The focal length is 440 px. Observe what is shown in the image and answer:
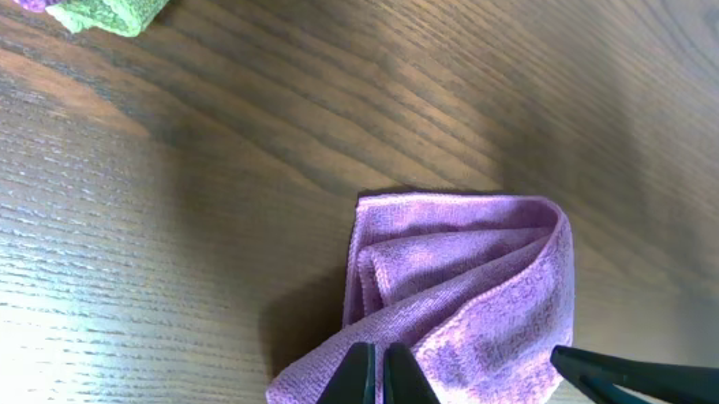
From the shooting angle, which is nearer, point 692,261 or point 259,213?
point 259,213

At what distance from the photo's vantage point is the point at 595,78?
313 mm

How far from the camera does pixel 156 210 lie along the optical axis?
7.31 inches

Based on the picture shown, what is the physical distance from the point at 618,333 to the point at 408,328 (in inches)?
9.50

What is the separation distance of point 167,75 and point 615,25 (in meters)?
0.314

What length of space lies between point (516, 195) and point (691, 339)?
28.2 centimetres

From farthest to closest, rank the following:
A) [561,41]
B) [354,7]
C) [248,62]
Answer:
[561,41]
[354,7]
[248,62]

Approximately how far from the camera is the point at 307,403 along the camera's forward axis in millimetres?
177

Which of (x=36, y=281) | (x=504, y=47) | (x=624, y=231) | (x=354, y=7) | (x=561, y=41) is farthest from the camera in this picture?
(x=624, y=231)

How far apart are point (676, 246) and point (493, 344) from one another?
0.889ft

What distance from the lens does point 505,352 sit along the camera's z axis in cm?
21.9

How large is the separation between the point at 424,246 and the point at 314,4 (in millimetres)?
130

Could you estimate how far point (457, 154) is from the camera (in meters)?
0.258

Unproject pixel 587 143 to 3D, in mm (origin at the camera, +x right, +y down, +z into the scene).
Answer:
(164, -42, 313)

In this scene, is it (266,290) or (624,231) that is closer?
(266,290)

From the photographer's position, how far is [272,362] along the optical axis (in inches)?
8.33

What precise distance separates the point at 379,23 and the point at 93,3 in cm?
13.1

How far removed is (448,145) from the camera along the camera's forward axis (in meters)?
0.254

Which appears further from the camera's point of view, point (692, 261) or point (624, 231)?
point (692, 261)

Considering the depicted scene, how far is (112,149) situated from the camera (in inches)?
6.98

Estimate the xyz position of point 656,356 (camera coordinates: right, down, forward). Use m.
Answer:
(0.259, 0.135, 0.371)

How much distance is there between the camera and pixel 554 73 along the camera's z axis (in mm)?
293

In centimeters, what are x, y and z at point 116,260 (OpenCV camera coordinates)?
(-9.7, 2.3, 18.0)
